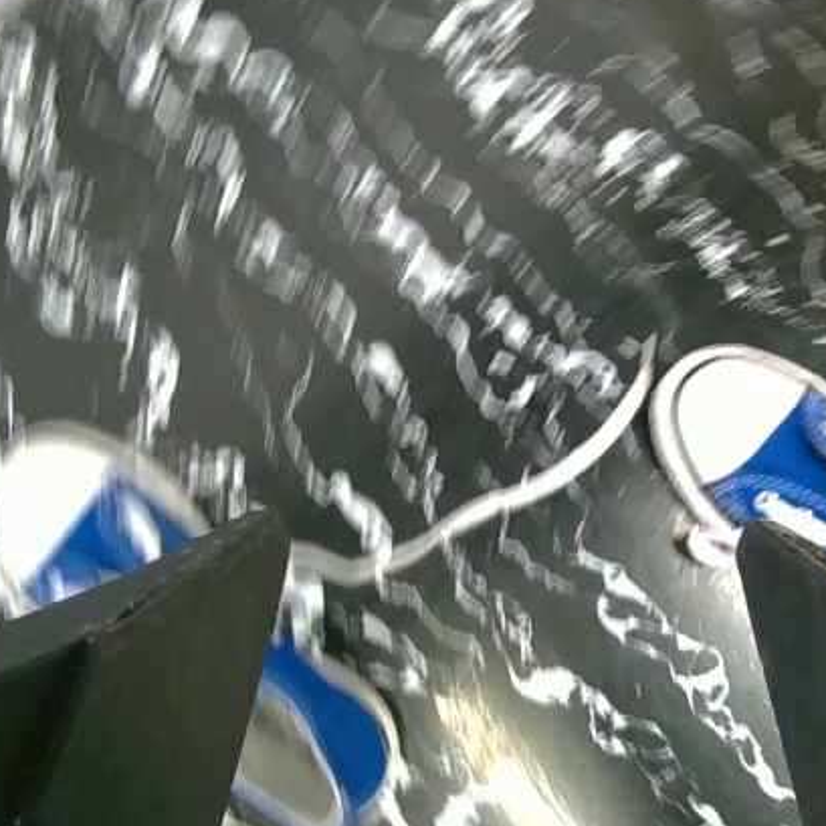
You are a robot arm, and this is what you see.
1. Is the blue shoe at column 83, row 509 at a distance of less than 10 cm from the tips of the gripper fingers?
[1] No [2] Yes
1
